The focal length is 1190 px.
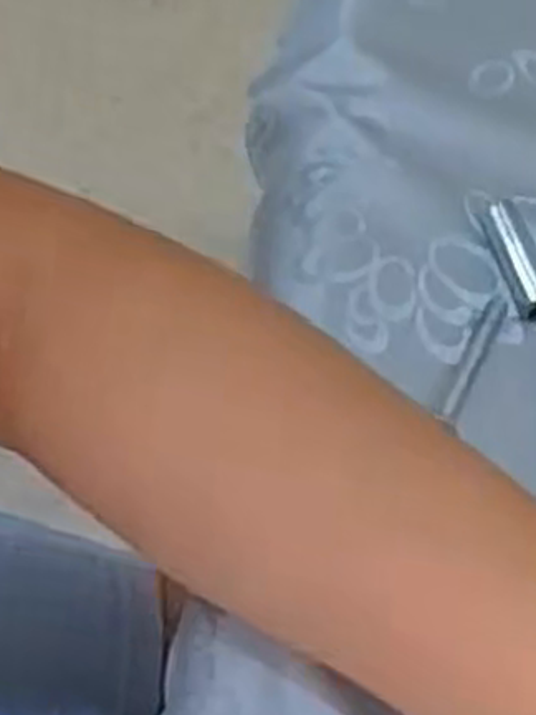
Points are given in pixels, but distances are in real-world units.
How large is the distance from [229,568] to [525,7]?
0.838 ft

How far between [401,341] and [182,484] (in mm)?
103

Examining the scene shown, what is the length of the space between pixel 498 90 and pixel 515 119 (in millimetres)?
14

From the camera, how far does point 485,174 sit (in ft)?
1.322

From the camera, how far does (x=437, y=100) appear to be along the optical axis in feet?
1.365

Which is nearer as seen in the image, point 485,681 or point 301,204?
point 485,681

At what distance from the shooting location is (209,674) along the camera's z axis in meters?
0.318

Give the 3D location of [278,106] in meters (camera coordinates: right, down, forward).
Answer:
(0.004, -0.091, 0.426)

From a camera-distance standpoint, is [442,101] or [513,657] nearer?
[513,657]

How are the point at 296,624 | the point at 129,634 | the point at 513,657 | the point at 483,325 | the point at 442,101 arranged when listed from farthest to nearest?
the point at 129,634 > the point at 442,101 > the point at 483,325 > the point at 296,624 > the point at 513,657

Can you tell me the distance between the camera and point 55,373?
0.313 m

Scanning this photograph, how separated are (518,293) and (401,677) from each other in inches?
5.71

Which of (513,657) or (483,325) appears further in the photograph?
(483,325)

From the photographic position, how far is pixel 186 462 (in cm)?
29.4

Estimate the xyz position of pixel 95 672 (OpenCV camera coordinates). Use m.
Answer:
(-0.072, 0.129, 0.506)

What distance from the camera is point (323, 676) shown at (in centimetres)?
31.5

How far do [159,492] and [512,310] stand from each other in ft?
0.449

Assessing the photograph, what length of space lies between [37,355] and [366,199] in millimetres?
132

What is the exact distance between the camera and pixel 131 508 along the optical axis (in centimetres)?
31.3

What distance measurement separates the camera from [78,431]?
312 millimetres

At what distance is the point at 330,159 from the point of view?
1.308ft

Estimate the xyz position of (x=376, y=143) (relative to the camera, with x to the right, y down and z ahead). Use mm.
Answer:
(37, -73, 402)

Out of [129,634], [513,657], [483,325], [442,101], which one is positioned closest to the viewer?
[513,657]
